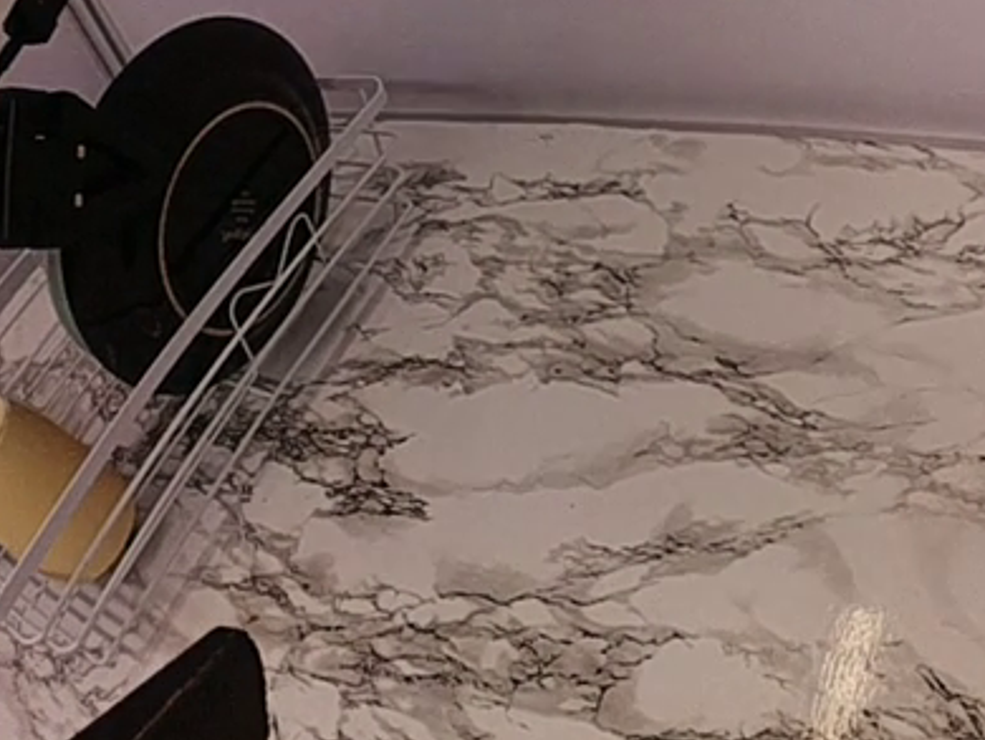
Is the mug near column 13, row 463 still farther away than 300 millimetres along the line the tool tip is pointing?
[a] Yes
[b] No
[b]
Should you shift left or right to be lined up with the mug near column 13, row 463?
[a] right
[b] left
[b]
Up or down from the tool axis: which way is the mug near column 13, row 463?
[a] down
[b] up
[a]
